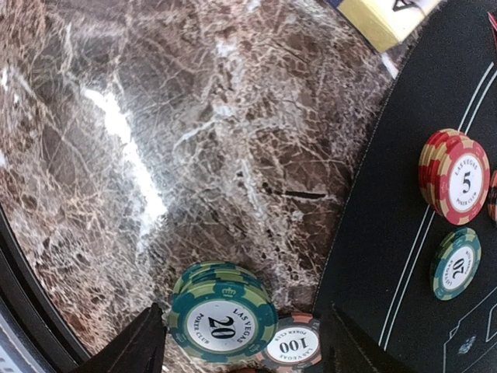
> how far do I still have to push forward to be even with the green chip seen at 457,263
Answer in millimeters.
about 16 mm
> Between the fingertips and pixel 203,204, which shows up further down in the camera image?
the fingertips
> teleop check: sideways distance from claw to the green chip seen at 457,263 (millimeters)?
115 mm right
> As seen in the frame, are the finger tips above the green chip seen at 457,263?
no
